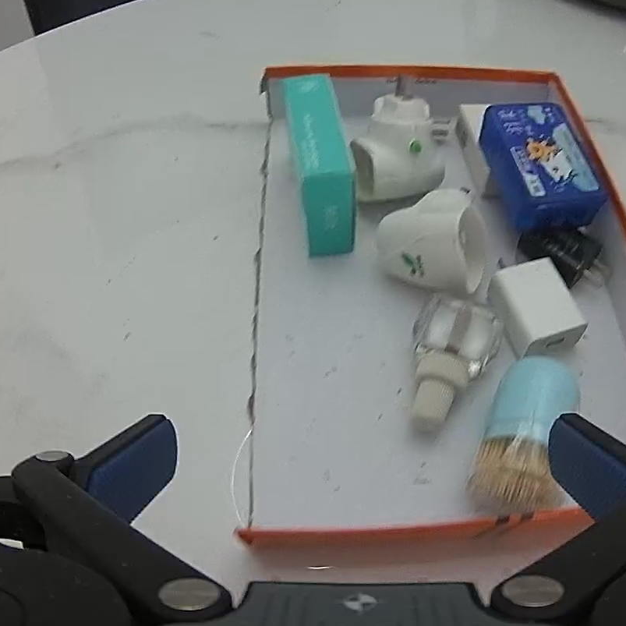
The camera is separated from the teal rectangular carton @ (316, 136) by 13 inches.
